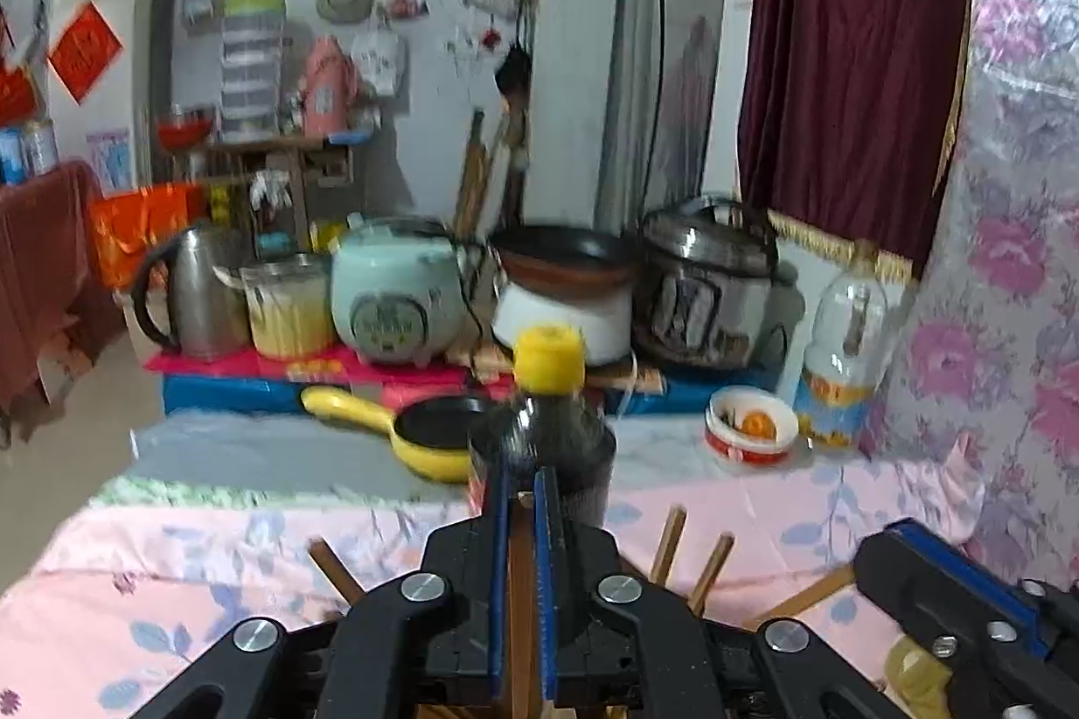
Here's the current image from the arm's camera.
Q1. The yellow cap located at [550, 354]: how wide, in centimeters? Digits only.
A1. 3

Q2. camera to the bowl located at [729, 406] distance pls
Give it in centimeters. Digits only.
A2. 65

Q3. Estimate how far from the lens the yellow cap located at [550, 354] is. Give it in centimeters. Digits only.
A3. 25

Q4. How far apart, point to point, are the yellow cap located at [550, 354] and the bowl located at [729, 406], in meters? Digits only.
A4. 0.48

